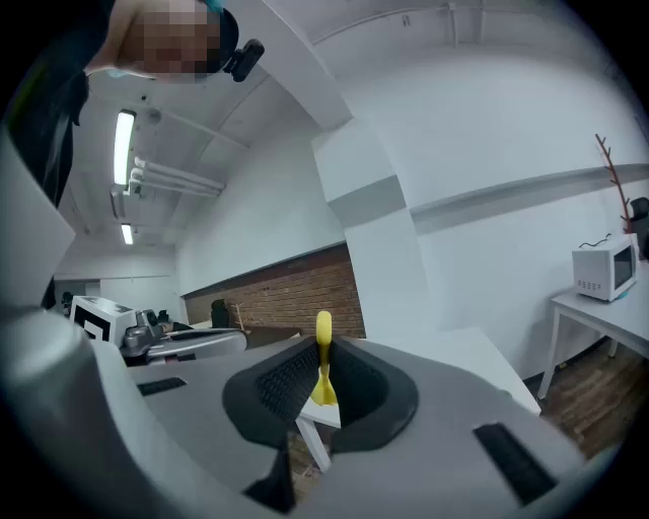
Operator: what depth is the thin yellow brush at <322, 350> at
In cm, please. Digits only.
Robot: 9.6
Operator: Does the gap between the lens and the spot at pixel <367, 211> exceed 50 cm?
Robot: yes
Operator: Please compute the straight-line distance between the thin yellow brush at <322, 350> and the spot at pixel <402, 277>. In cm, please. Digits only.
Robot: 80.2
Operator: Which is the closer of the two, the spot at pixel <384, 132> or the spot at pixel <249, 309>?
Robot: spot at pixel <384, 132>
